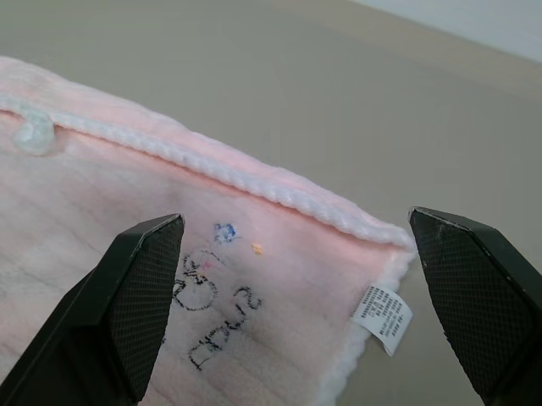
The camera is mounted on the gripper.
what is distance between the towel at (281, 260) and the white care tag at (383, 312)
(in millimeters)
51 mm
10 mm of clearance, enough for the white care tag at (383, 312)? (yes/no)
no
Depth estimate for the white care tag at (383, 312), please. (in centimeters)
14.7 cm
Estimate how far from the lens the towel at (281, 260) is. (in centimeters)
16.3 cm
